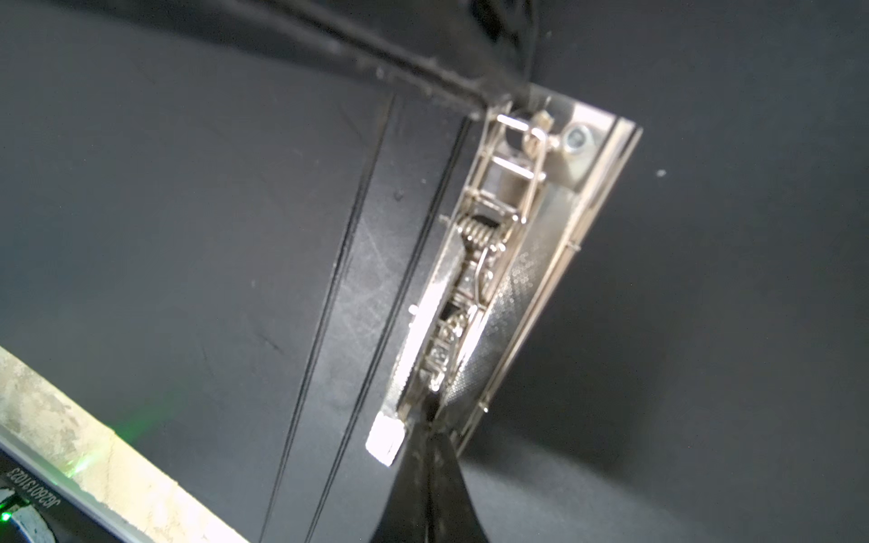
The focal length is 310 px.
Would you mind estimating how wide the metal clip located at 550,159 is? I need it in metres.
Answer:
Close to 0.032 m.
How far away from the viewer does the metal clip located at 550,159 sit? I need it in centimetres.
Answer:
Its depth is about 7.5 cm.
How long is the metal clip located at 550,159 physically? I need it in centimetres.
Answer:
12.3 cm end to end.
